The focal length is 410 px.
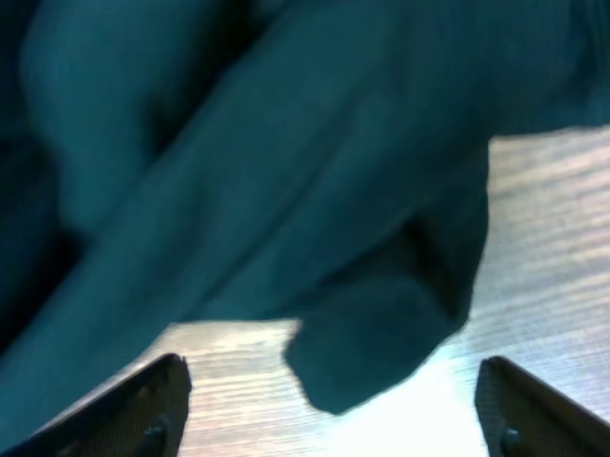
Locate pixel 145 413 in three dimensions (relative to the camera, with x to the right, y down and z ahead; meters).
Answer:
(-0.029, 0.033, 0.076)

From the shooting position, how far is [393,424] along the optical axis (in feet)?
0.716

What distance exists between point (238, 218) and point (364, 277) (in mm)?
60

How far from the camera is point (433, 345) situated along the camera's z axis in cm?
18.4

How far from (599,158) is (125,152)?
19.6 cm

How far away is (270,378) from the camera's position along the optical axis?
23.0cm

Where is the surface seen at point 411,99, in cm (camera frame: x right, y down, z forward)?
(4.1, -5.0, 15.6)

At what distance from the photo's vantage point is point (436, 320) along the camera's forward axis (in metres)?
0.179

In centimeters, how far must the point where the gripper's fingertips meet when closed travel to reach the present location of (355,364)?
11.1

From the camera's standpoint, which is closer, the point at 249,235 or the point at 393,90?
the point at 393,90

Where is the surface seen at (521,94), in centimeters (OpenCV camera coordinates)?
(8.6, -5.3, 15.6)

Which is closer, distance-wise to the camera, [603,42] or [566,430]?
[566,430]

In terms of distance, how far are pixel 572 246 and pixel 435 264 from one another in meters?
0.060

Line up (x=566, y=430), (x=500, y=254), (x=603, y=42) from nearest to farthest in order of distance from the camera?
1. (x=566, y=430)
2. (x=603, y=42)
3. (x=500, y=254)

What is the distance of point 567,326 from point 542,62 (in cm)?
11.7

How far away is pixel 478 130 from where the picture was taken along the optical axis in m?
0.164

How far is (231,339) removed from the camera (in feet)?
0.752

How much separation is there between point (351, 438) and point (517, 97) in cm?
19.2

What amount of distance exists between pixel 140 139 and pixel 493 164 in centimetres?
14.8

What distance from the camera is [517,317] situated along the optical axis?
0.186 meters

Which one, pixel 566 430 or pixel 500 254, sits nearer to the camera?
pixel 566 430

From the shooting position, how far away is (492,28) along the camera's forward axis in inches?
5.83

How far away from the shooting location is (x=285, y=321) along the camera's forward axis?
0.216 meters

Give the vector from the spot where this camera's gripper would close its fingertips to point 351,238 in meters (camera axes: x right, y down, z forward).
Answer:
(0.014, -0.030, 0.083)

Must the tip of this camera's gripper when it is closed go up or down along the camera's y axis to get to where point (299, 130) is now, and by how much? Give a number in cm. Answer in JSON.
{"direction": "up", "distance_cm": 7.2}

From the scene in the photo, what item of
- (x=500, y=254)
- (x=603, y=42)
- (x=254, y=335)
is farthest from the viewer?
(x=254, y=335)

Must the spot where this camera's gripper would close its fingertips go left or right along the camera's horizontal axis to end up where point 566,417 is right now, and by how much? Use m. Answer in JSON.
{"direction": "right", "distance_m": 0.035}
